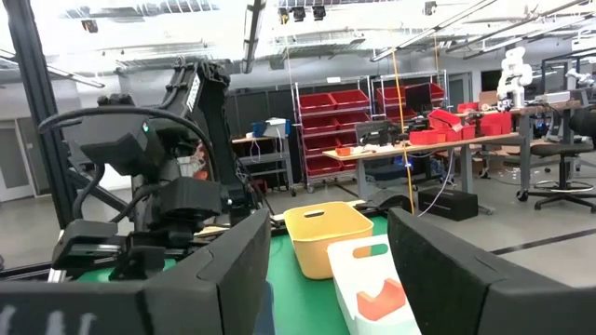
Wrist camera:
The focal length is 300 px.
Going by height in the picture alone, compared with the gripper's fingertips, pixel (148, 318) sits lower.
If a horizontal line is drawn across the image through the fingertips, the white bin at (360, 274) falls below it.
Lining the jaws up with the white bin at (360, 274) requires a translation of 77 millimeters right and 232 millimeters down.
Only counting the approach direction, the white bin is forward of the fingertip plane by 251 millimeters.
